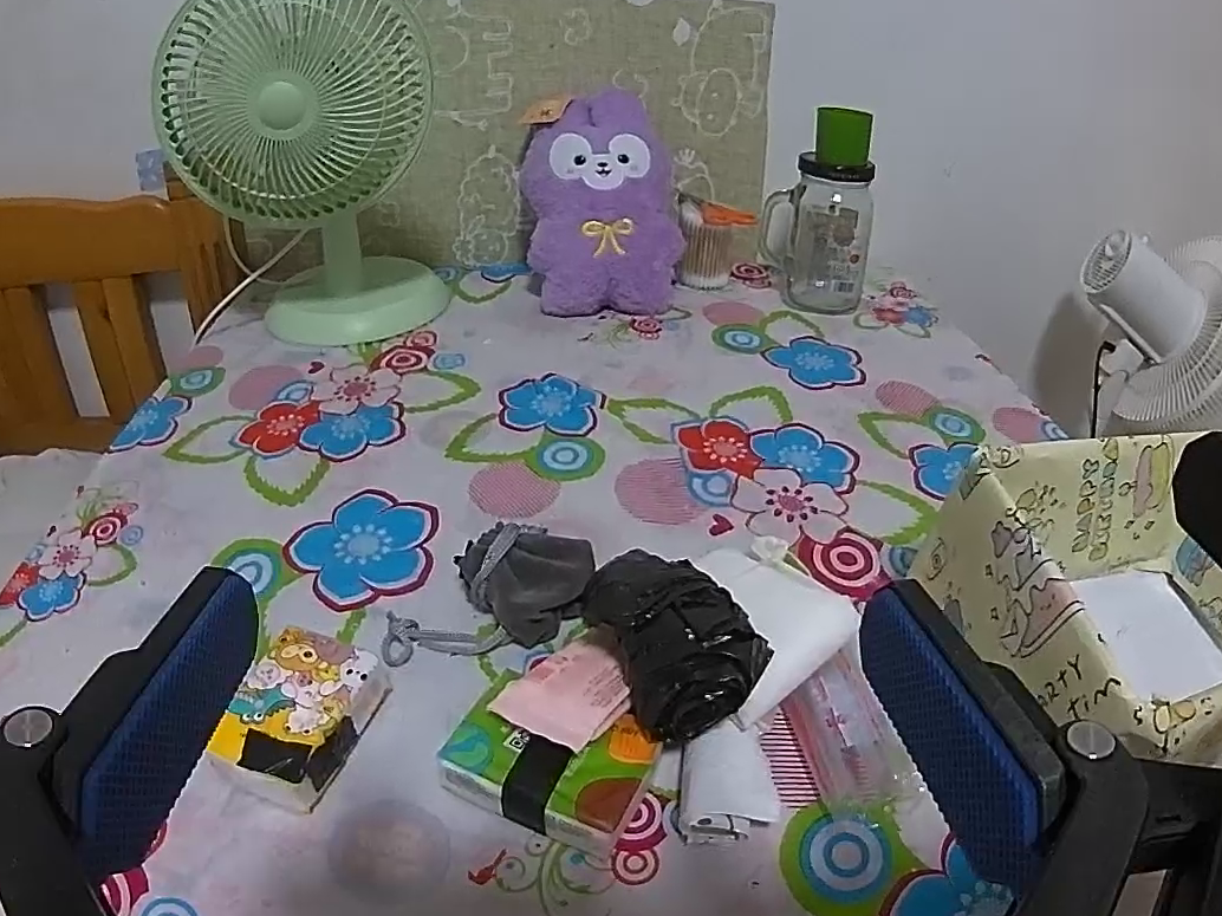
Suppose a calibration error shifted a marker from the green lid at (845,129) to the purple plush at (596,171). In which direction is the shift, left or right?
Left.

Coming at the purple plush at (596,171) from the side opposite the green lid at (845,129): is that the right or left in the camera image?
Left.

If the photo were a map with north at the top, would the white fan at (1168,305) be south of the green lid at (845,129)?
Yes.

